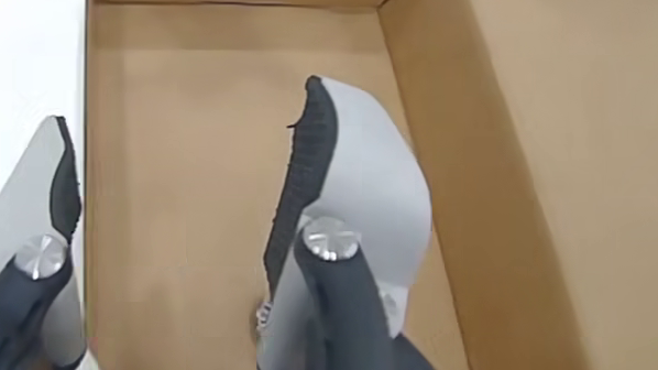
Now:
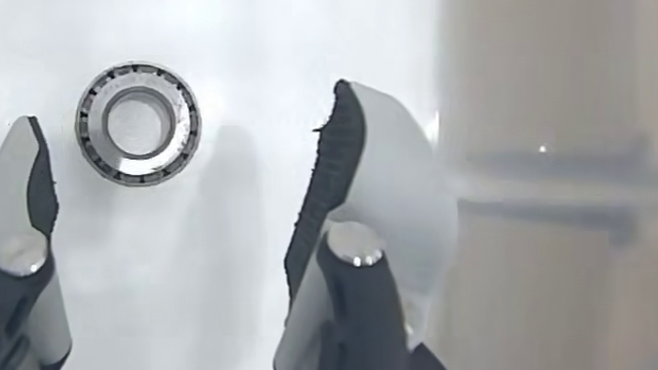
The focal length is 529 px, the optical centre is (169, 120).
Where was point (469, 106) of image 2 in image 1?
out of view
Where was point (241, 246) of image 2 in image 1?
out of view
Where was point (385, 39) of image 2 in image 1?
out of view
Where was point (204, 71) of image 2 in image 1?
out of view
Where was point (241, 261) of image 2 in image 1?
out of view
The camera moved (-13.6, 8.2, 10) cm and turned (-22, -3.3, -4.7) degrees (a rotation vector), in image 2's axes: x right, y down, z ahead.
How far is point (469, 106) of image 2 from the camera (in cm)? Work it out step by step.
Same point in image 1: out of view, so can't triangulate
Depth ≈ 17.0 cm
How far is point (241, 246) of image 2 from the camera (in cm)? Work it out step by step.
Same point in image 1: out of view, so can't triangulate
Depth ≈ 17.3 cm
